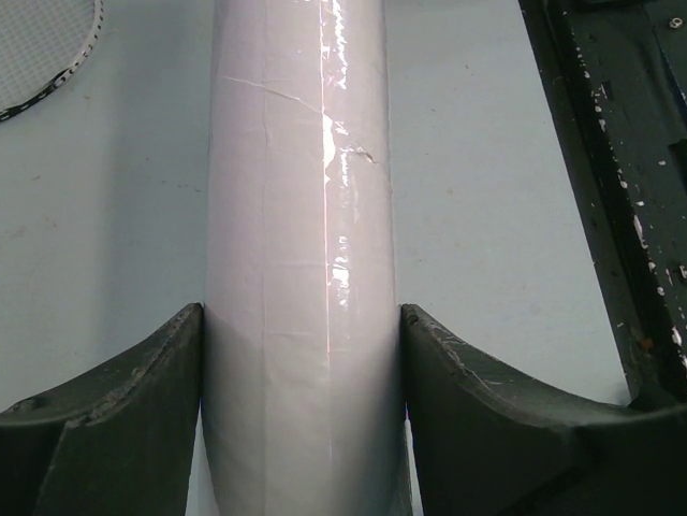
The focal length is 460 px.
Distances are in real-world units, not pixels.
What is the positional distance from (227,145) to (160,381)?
6.9 cm

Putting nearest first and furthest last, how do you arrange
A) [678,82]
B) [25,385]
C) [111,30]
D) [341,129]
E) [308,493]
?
[308,493] → [341,129] → [25,385] → [678,82] → [111,30]

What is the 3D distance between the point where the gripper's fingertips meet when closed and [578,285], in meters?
0.244

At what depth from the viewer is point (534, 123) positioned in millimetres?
371

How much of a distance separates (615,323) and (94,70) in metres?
0.479

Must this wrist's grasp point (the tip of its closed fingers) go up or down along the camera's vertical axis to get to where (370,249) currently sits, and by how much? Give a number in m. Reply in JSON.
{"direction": "up", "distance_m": 0.020}

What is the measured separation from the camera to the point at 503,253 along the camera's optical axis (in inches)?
13.15

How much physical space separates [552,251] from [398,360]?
9.62 inches

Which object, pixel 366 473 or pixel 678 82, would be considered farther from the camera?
pixel 678 82

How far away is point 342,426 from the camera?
112mm

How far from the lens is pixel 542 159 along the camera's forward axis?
360 millimetres

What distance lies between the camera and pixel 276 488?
10.8cm

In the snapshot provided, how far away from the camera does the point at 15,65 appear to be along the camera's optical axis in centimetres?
42.5

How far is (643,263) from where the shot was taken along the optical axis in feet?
1.075

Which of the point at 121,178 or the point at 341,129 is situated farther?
the point at 121,178

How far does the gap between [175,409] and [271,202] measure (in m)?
0.056

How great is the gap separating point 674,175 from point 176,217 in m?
0.371

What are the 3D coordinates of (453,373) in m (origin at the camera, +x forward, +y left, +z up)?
(0.094, -0.022, -0.023)

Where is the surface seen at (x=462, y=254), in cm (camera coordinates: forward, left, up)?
(33.5, -8.4, 0.3)

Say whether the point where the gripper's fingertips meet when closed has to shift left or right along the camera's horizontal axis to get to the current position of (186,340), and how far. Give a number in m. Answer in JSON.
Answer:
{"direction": "left", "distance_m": 0.028}

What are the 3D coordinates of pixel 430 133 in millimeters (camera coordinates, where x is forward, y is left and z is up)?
(372, -69, 99)

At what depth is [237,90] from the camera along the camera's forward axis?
13.1 centimetres

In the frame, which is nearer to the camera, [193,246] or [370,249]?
[370,249]

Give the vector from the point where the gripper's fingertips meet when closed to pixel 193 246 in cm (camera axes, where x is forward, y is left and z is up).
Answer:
(19.9, 10.3, 2.7)

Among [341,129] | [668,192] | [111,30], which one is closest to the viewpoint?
[341,129]

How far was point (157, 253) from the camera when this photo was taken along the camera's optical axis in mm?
347

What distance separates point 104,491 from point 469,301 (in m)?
0.282
